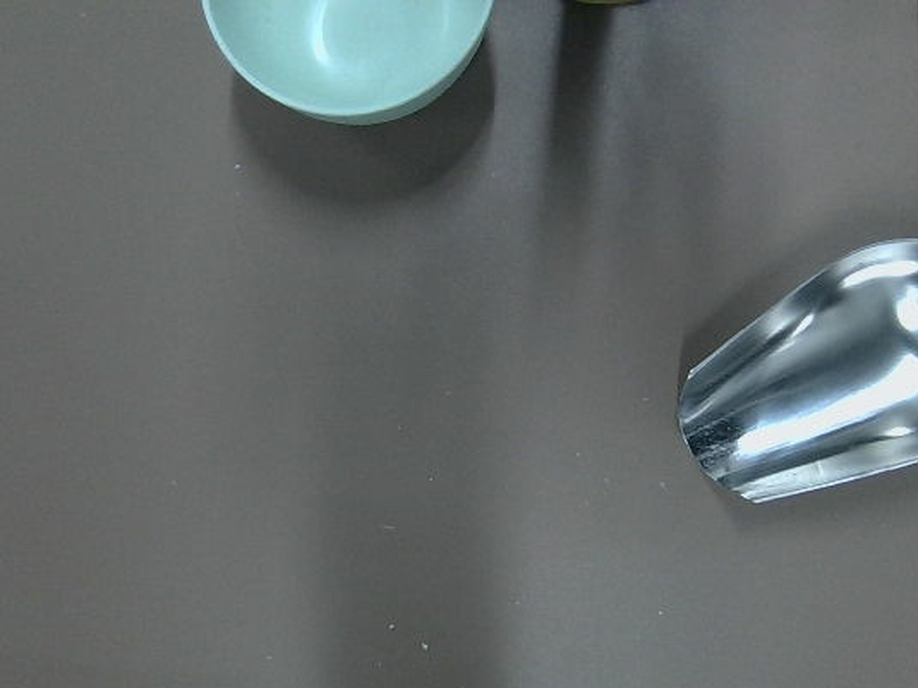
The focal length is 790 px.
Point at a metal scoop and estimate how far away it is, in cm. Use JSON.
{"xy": [887, 361], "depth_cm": 36.0}
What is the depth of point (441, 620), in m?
0.395
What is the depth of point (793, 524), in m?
0.385
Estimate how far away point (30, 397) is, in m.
0.411
